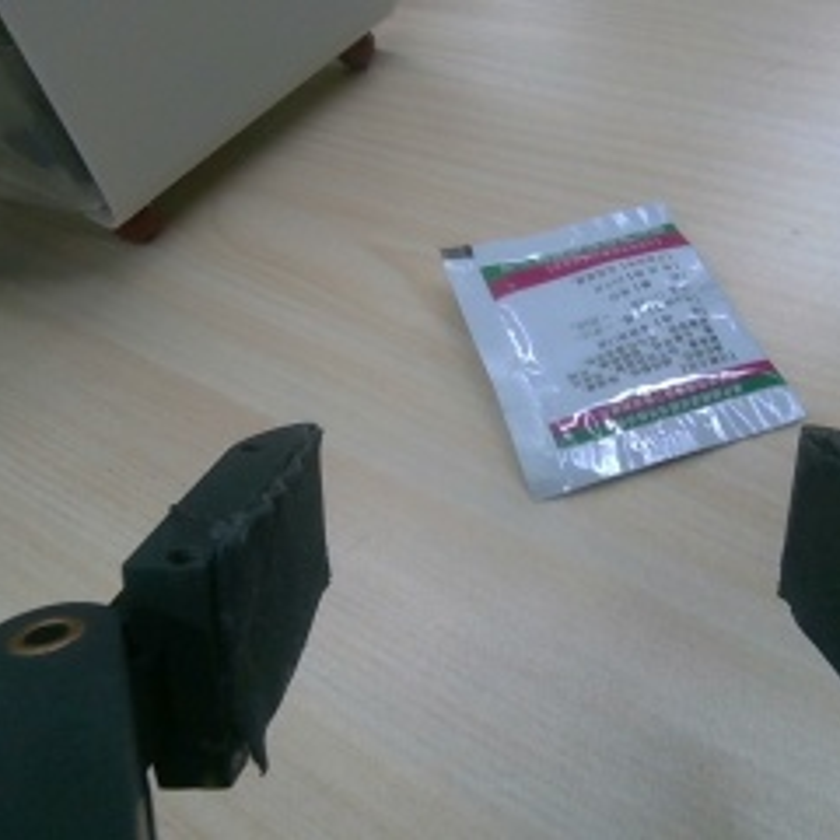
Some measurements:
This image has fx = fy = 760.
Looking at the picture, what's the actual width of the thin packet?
0.066 meters

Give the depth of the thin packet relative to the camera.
0.188 meters

